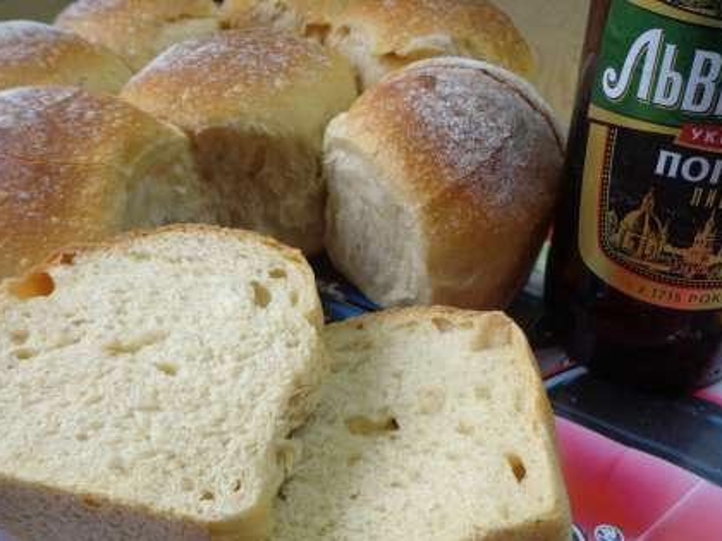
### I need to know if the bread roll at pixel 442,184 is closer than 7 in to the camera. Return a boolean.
False

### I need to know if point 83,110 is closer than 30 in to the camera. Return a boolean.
True

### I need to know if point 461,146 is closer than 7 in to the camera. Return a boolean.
False

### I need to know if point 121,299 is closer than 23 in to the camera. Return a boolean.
True

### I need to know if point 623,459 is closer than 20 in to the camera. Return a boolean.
True

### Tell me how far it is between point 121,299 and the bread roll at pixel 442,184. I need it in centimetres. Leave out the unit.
8.9

